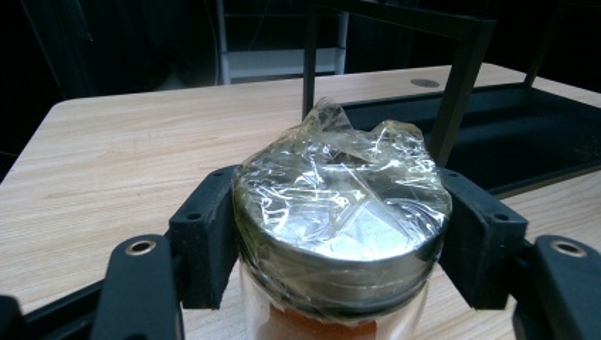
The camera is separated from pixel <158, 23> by 61 inches.
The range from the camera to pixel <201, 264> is 3 inches.
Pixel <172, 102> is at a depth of 13 inches.
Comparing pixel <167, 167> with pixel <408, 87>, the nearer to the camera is pixel <167, 167>.
